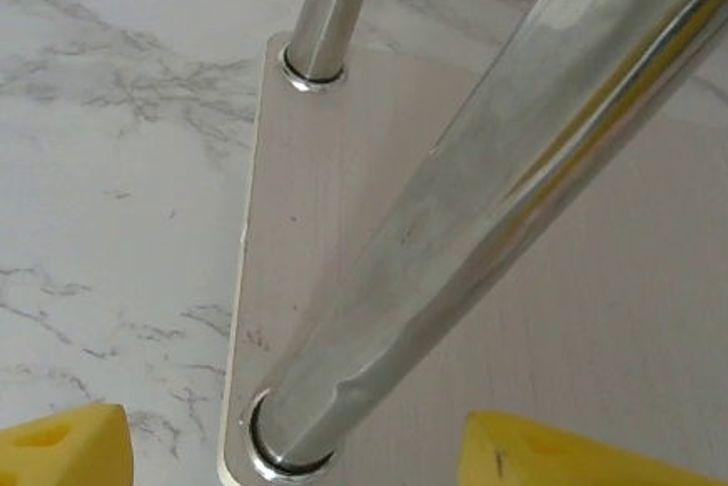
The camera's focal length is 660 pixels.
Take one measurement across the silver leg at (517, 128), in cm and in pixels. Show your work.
Actual size: about 1.9 cm
Opposite edges: (475, 89), (581, 188)
Apparent size = sqrt((581 - 475)^2 + (188 - 89)^2) = 145 px
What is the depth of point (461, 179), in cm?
8.7
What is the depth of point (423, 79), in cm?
30.0
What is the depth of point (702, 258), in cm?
28.2
